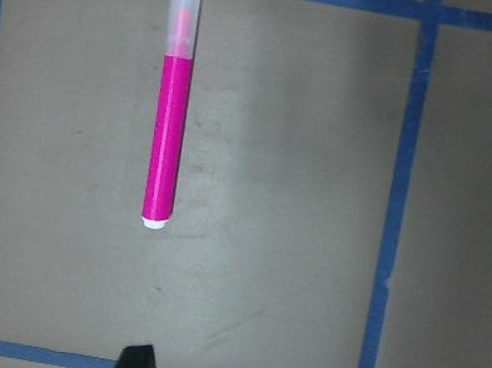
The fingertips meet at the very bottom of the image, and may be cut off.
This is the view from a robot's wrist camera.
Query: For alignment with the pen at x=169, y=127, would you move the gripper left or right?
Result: Left.
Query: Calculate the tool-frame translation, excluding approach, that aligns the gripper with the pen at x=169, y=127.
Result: It's 0.08 meters to the left and 0.05 meters up in the gripper's frame.
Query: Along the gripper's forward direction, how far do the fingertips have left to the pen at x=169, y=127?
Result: 0.17 meters from the fingertips.
